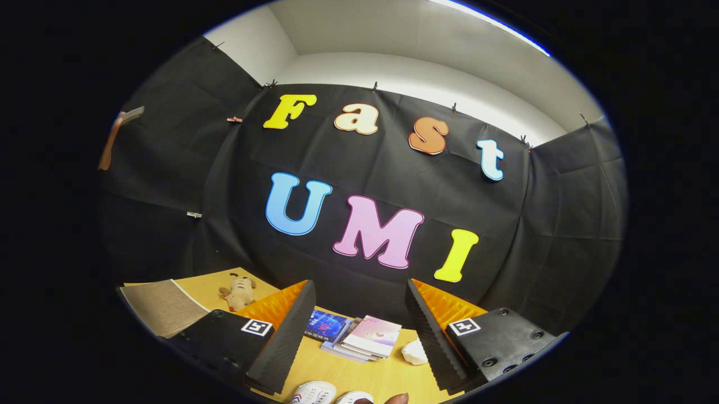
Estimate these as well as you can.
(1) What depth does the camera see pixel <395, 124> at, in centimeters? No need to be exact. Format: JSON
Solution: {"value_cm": 86}
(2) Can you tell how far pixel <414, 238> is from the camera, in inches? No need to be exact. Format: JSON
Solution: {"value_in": 31}
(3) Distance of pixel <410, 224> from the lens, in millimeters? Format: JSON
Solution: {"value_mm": 788}
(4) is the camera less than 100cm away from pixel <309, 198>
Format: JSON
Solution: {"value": true}
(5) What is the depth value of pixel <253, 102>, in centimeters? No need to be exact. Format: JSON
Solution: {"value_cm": 100}
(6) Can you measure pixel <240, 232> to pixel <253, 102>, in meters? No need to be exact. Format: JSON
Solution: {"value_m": 1.12}
